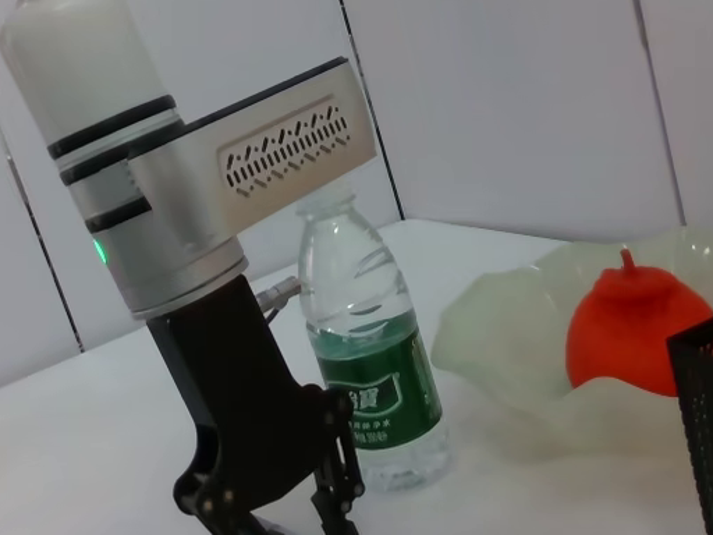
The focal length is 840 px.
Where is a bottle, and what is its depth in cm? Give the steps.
Pixel: (369, 355)
Edge pixels: (314, 356), (417, 322)
Span in pixels = √((417 - 314)² + (356 - 322)²) = 108 px
Real span ≈ 5.8 cm
Depth = focal length × real span / span in pixels = 840 × 5.8 / 108 = 45.1 cm
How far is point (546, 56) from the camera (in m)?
0.72
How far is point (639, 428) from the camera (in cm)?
41.0
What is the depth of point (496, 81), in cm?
79.1
